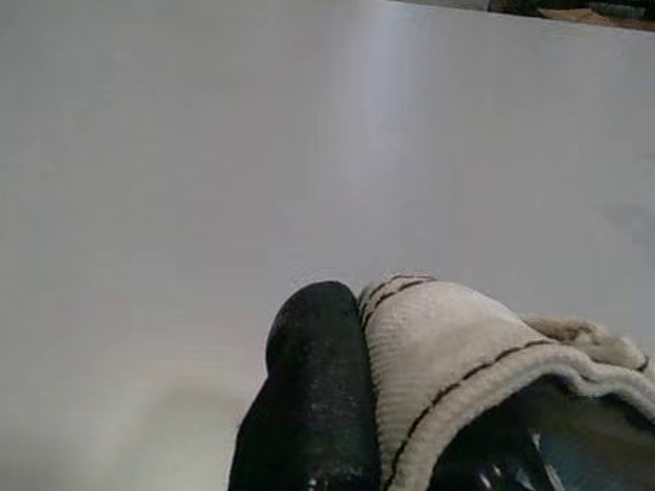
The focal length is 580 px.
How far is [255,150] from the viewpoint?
30.9cm

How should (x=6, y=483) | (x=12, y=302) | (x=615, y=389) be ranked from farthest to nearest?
(x=12, y=302) > (x=6, y=483) > (x=615, y=389)

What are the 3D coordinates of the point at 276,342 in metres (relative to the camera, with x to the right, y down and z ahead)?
(-0.007, 0.013, 0.079)

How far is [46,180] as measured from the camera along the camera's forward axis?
0.265m

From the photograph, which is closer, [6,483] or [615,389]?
[615,389]

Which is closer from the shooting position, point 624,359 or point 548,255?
point 624,359

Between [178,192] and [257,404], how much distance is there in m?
0.211

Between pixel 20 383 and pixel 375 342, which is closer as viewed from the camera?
pixel 375 342

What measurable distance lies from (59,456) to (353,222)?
0.152 meters

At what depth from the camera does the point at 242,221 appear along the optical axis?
25.2cm

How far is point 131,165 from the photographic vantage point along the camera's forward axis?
28.3 cm

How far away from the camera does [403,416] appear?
0.062 m

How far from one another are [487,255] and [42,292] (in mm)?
176

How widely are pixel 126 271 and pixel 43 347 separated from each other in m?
0.044

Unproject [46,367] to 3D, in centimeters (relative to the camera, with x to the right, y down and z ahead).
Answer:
(-8.6, 3.7, 17.6)

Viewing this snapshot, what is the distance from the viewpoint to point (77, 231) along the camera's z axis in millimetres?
235

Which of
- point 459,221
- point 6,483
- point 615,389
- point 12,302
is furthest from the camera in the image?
point 459,221

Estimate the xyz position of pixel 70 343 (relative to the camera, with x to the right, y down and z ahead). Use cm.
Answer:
(-8.2, 3.2, 18.5)

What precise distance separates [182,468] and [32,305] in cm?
8.7

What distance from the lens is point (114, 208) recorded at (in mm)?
251

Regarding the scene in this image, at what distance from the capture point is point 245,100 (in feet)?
1.194

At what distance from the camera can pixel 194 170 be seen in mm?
285

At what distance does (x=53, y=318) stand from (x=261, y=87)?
0.772ft
